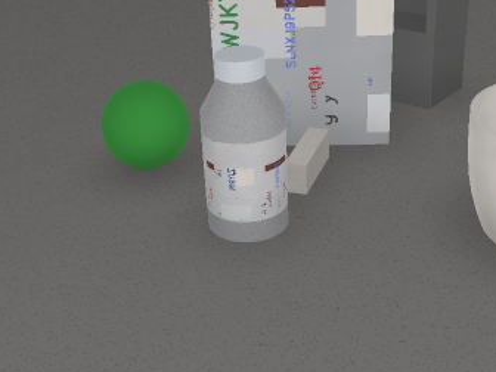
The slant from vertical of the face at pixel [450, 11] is 0°.
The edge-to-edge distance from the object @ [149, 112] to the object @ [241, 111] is 5.6 cm.
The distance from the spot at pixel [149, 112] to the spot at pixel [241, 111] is 11.4 cm.
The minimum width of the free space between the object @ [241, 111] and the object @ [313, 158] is 1.9 cm.
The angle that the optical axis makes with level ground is 29°.
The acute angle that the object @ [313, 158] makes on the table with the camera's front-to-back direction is 21°.
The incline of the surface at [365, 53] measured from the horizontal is 90°.
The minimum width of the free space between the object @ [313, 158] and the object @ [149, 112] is 7.9 cm.
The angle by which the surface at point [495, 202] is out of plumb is 9°.
